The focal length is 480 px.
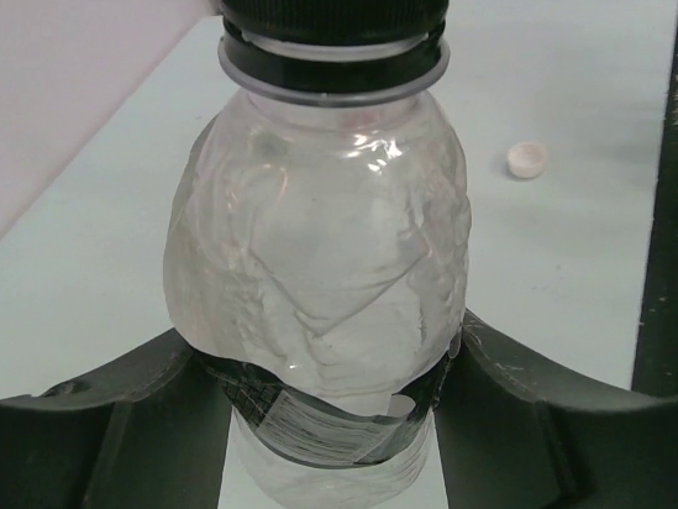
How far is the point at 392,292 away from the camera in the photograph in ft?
0.261

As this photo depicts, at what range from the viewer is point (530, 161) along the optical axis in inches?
16.36

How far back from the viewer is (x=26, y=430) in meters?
0.046

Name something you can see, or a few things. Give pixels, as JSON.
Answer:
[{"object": "small clear plastic bottle", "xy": [319, 251]}]

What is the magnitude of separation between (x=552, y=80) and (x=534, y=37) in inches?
3.23

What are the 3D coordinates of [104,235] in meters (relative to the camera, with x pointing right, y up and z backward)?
(-0.269, 0.022, -0.552)

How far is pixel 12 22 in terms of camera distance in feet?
1.933

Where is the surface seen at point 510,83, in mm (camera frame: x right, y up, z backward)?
(177, 176, -490)

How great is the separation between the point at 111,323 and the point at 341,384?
1.449 feet

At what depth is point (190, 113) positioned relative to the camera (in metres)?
0.652

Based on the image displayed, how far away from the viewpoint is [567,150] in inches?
16.53

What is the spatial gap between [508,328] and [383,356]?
28.5 centimetres

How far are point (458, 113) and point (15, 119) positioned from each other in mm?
553

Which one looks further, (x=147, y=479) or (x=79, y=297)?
(x=79, y=297)

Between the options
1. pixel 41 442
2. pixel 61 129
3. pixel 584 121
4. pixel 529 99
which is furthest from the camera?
pixel 61 129

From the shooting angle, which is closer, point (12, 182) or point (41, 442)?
point (41, 442)

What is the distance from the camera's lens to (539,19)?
1.768 feet

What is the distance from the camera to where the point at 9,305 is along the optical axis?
532 mm
